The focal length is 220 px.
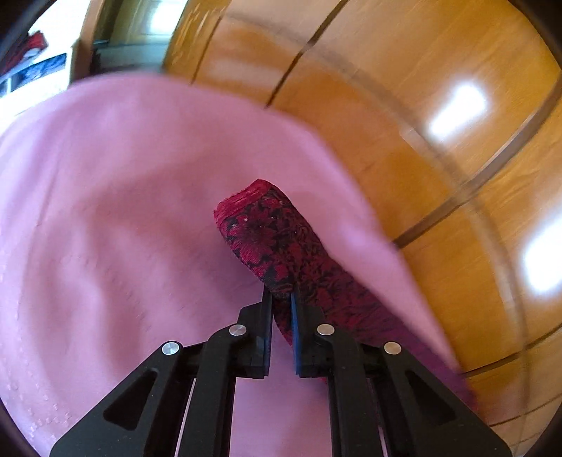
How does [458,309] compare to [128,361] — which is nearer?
[128,361]

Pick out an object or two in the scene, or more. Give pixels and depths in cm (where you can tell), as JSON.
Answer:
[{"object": "sleeve", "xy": [270, 243]}, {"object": "pink sheet", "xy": [116, 197], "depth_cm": 11.9}]

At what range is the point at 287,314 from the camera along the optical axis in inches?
4.46

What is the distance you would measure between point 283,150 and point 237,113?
88mm

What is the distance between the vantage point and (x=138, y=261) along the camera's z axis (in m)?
0.12

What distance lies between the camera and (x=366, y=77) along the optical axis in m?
0.29

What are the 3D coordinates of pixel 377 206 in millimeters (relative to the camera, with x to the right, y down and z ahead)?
(179, -55, 378)

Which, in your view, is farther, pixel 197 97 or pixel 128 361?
pixel 197 97

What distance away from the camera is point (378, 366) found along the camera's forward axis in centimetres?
6.2

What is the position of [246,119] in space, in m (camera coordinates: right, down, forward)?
(-0.051, -0.169, 0.280)

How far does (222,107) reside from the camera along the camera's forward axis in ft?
0.84

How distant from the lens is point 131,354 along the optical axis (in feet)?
0.28

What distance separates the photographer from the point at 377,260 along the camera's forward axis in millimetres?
271

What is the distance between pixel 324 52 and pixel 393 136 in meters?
0.22

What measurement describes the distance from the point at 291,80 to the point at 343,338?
0.48m

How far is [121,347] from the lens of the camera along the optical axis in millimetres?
84

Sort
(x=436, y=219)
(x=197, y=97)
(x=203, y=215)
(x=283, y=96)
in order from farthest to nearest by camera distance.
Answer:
(x=283, y=96)
(x=436, y=219)
(x=197, y=97)
(x=203, y=215)

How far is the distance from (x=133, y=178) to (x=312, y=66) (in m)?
0.41
